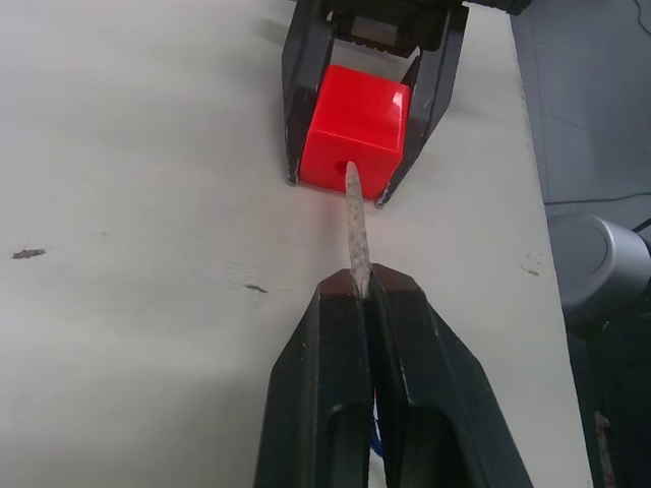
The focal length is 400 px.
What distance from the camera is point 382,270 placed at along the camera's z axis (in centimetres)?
9.2

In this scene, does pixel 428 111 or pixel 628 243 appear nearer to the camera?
pixel 428 111

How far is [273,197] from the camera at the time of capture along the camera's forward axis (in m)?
0.14

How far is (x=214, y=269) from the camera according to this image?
0.399 ft

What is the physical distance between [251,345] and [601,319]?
12.67 inches

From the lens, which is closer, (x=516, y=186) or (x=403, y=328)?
(x=403, y=328)

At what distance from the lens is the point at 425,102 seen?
135mm

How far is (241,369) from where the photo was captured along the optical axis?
0.357 feet

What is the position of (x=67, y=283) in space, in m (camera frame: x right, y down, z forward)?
(-0.072, 0.011, 0.111)

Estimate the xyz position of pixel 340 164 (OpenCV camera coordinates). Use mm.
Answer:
(5, -26, 134)

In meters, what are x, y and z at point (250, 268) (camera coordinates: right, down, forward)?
(-0.023, 0.008, 0.124)

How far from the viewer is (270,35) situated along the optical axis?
17.6 centimetres

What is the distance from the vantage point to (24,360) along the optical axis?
0.10m

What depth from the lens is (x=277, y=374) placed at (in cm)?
6.7

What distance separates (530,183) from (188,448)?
0.538 feet

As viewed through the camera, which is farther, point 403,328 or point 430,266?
point 430,266

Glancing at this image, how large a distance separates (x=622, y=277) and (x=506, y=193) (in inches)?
8.87

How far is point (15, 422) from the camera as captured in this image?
0.305ft

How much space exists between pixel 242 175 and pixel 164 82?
0.171ft

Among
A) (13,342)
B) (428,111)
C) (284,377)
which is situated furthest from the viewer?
(428,111)

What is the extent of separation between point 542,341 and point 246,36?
16.9 cm

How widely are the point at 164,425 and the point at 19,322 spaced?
0.155 ft

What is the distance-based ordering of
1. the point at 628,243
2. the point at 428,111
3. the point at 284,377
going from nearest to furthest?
1. the point at 284,377
2. the point at 428,111
3. the point at 628,243
